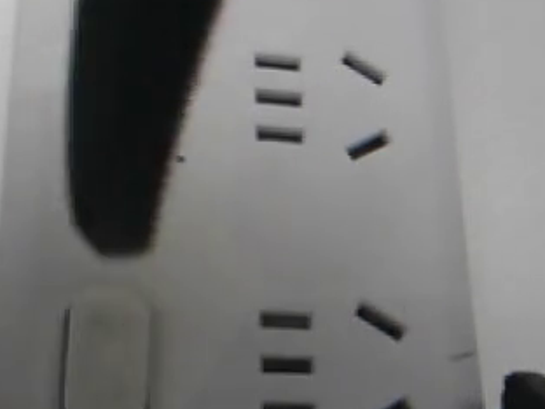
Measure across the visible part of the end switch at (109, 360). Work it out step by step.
Physical size ~ 1.2 cm
Edge pixels: (62, 360), (149, 360)
Apparent size = 149 - 62 = 87 px
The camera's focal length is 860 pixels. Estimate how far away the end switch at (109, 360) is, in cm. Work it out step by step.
Depth = focal length * physical size / apparent size = 860 * 1.2 / 87 = 11.9 cm
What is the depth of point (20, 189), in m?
0.124
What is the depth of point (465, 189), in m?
0.164
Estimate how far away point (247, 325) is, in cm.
12.1
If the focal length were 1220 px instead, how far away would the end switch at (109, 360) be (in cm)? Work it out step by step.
Depth = focal length * physical size / apparent size = 1220 * 1.2 / 87 = 16.8 cm
